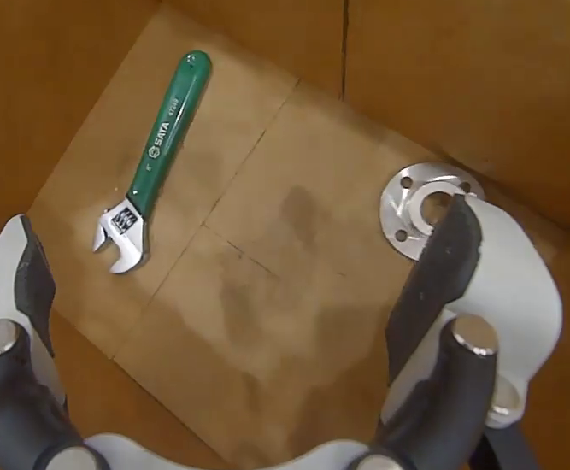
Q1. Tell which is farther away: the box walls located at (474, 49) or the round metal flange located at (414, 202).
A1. The round metal flange is the farther one.

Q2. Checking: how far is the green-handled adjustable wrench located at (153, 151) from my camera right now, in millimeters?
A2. Around 254 millimeters.

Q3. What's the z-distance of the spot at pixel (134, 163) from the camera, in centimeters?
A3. I'd estimate 26.6 centimeters.

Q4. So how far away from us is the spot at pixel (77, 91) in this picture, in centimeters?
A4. About 24.6 centimeters from the camera.

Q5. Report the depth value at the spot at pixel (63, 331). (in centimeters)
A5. It's about 26.0 centimeters away.

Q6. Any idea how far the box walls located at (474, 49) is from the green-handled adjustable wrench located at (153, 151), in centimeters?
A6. That's roughly 19.1 centimeters.

